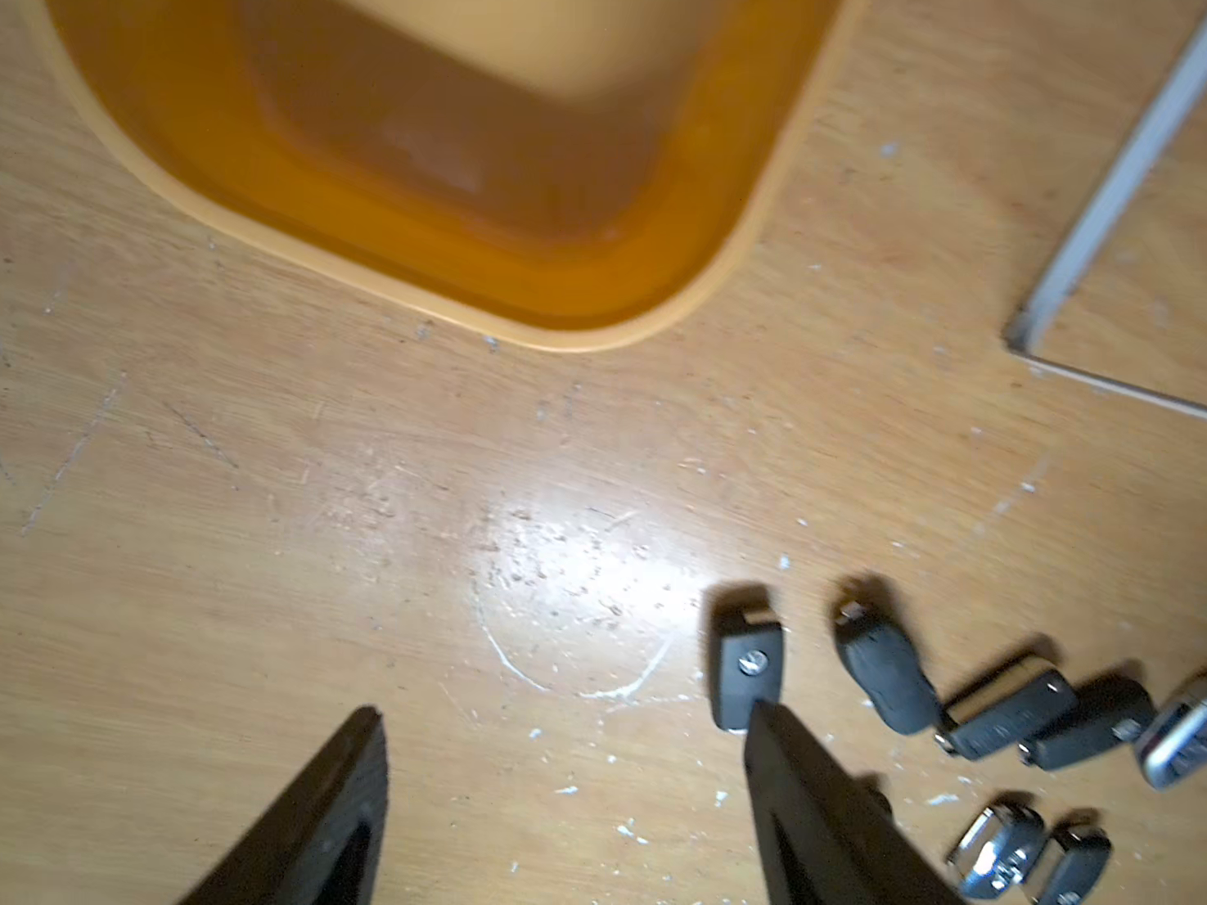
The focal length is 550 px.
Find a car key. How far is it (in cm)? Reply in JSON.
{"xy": [875, 647], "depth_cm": 26.2}
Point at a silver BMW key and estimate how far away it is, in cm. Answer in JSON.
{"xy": [1202, 702], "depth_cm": 31.0}
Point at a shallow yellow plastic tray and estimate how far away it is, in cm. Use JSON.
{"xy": [487, 115], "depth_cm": 18.1}
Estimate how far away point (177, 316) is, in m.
0.196
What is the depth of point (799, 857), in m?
0.062
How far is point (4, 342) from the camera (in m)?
0.194
